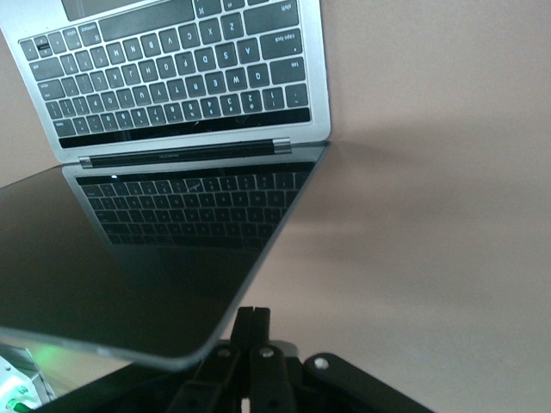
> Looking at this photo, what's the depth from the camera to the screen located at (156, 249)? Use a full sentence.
The range from the camera to the screen located at (156, 249) is 0.147 m.
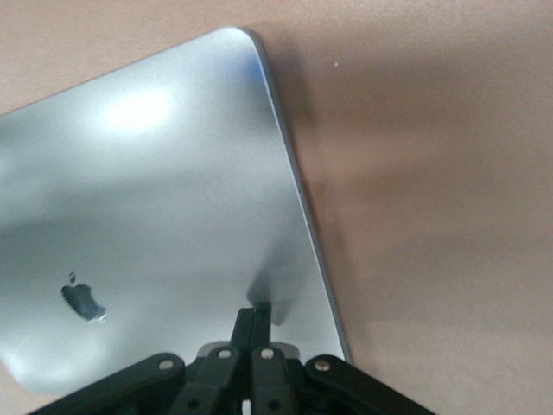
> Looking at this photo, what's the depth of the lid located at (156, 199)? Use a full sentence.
The range from the camera to the lid located at (156, 199) is 0.155 m.
